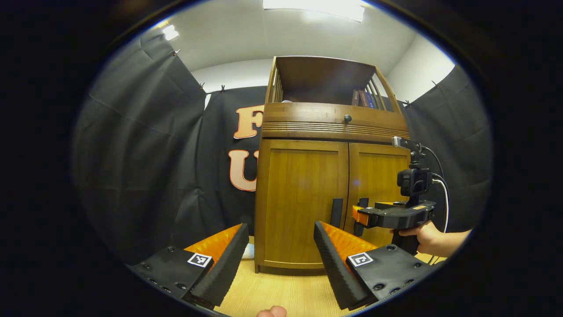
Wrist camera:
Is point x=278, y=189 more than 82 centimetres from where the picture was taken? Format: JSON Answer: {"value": false}
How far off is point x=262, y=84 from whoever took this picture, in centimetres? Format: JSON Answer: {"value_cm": 111.7}
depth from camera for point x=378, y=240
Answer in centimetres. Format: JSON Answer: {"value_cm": 31.5}
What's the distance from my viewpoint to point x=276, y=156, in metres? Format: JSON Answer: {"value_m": 0.428}
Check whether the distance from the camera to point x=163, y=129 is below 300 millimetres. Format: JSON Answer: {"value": false}
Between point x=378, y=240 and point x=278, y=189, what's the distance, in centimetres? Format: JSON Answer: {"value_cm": 41.0}
